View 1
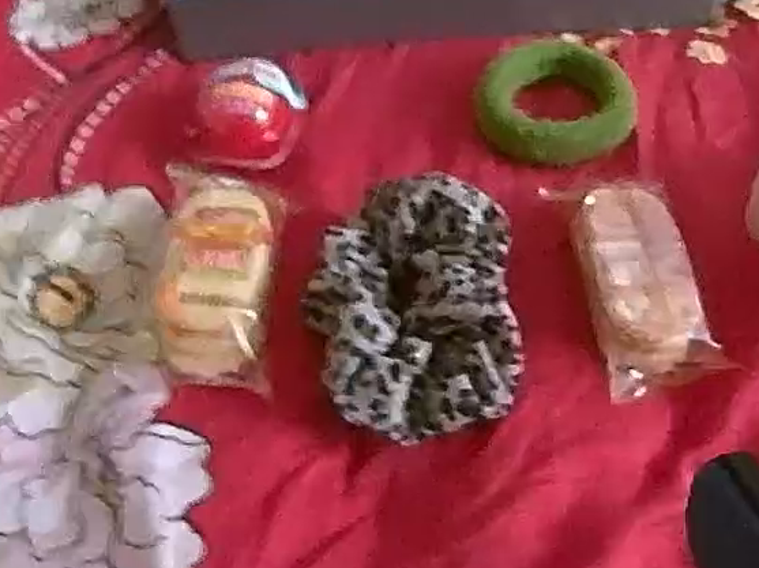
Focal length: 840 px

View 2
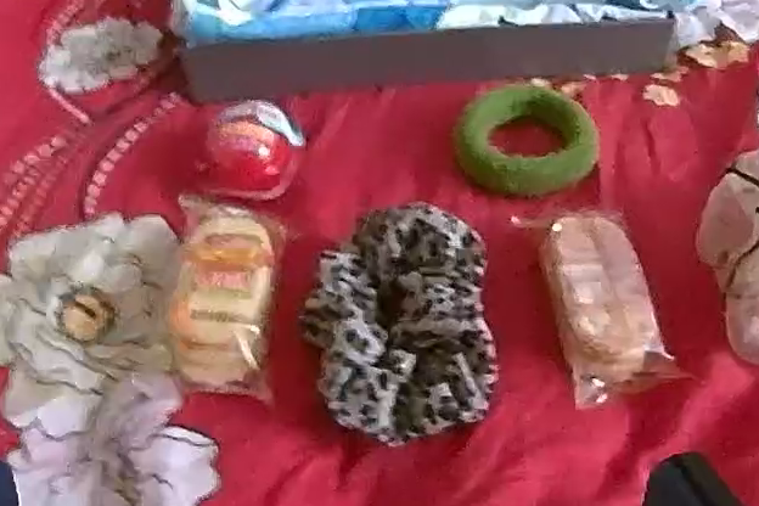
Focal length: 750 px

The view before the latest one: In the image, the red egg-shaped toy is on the left.
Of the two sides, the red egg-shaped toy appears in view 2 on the left.
